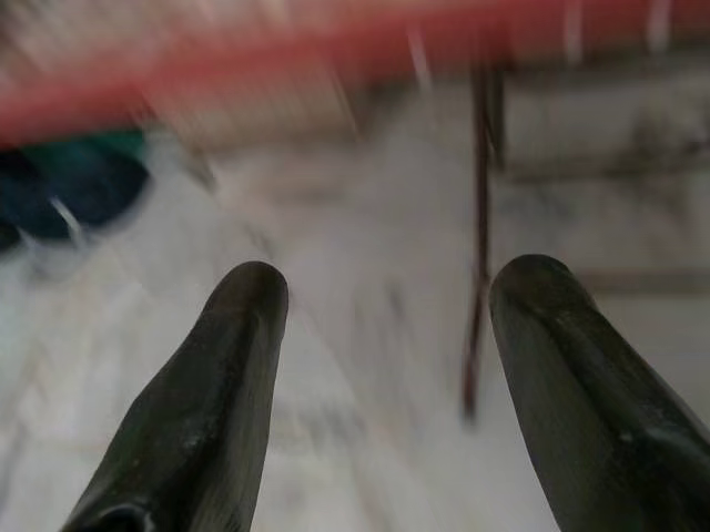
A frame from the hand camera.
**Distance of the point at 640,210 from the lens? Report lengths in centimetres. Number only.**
82.3

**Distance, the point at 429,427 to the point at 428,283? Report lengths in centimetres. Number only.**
25.6

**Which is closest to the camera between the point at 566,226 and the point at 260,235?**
point at 566,226

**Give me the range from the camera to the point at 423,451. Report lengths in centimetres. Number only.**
74.4

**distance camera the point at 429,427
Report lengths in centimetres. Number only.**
76.4

